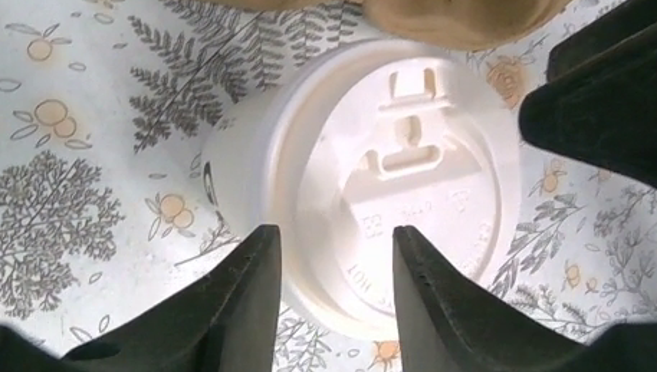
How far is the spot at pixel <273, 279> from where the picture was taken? It's about 13.5 cm away.
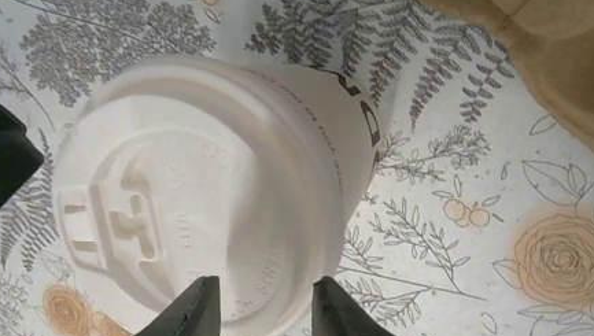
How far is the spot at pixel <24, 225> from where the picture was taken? It's about 36.2 cm away.
